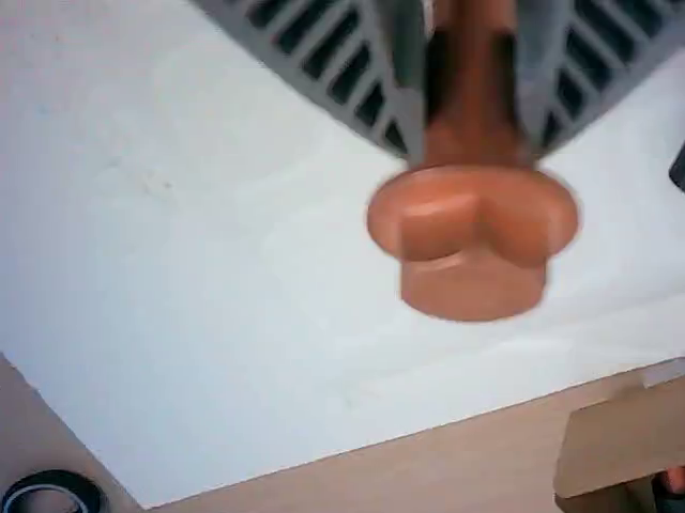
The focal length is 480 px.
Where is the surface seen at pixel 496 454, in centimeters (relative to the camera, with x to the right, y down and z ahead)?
(9.0, 11.7, 28.5)

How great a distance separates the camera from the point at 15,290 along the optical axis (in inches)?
10.70

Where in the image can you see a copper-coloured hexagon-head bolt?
(470, 236)

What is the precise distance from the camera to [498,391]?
0.288 metres

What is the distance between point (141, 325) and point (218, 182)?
3.94 inches

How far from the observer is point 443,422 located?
11.42 inches

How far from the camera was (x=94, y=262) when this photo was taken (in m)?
0.271

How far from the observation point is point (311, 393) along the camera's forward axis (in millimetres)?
288

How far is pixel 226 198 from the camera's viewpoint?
253 mm

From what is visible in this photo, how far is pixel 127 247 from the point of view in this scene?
10.58 inches

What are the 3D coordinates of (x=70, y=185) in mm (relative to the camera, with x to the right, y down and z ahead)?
(-142, -37, 254)

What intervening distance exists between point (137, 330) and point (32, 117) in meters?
0.125

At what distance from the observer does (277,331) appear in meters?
0.284

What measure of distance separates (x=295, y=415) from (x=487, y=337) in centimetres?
12.1

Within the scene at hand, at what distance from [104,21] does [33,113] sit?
6.1 cm
